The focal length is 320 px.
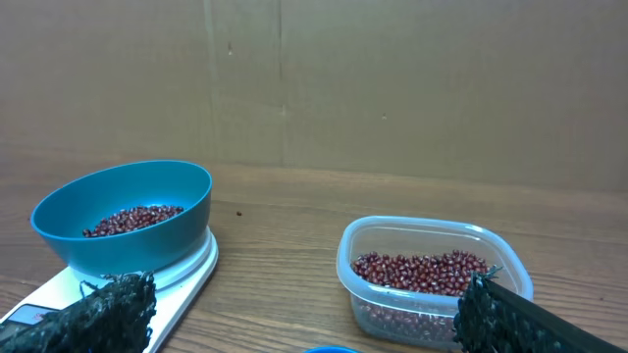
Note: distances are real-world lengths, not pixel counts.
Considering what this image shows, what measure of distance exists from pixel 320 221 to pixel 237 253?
13.0 centimetres

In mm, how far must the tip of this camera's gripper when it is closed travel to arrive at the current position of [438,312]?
187

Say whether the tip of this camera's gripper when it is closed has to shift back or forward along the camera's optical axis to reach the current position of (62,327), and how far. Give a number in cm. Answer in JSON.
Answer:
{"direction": "back", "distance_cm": 3.3}

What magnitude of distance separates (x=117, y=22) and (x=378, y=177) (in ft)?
1.91

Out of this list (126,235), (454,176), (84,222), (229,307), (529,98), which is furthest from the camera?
(454,176)

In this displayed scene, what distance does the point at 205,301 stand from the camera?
331 millimetres

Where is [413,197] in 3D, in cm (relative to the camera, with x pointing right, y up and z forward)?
(17.2, -3.8, 53.6)

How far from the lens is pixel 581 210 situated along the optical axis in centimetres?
49.4

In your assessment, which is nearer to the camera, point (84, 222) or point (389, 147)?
point (84, 222)

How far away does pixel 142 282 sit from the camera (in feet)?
0.29

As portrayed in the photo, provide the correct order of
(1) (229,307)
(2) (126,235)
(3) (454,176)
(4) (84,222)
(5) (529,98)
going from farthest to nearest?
(3) (454,176)
(5) (529,98)
(4) (84,222)
(1) (229,307)
(2) (126,235)

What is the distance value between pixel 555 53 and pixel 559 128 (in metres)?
0.12

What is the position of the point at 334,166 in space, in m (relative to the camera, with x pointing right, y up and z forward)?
(0.045, 0.017, 0.635)

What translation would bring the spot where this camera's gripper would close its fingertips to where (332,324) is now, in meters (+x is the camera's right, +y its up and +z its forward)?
(0.020, -0.109, 0.211)

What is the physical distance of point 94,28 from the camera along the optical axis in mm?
617

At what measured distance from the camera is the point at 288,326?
0.30m

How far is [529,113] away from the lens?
53.1 centimetres

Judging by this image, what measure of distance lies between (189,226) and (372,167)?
39.6 centimetres

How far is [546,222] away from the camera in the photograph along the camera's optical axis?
46.6 cm

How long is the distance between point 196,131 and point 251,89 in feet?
0.51

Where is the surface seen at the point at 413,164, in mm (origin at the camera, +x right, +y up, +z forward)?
(193, 20, 603)

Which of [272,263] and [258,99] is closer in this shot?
[272,263]

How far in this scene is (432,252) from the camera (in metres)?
0.34

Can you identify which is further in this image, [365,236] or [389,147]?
[389,147]

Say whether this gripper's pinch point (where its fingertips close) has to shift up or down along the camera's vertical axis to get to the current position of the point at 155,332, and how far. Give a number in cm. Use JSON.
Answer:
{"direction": "down", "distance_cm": 10.2}

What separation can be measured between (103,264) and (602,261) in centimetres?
55.1

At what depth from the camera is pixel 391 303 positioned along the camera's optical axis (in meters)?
0.25
